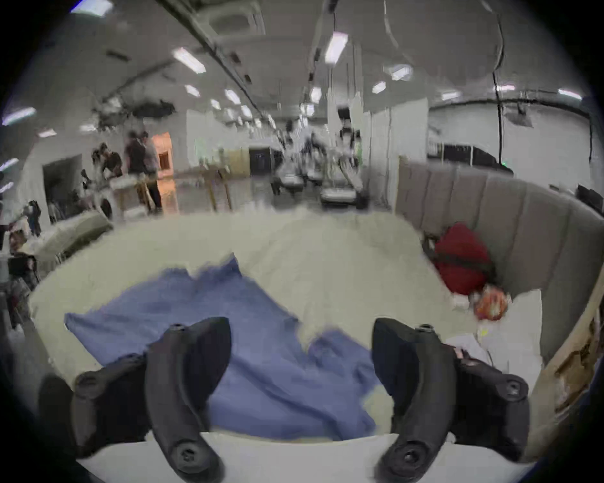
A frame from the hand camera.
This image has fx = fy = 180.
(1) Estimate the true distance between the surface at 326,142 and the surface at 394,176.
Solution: 1.4 meters
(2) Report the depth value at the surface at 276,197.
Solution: 3.8 meters
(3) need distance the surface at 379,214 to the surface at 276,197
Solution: 3.0 meters
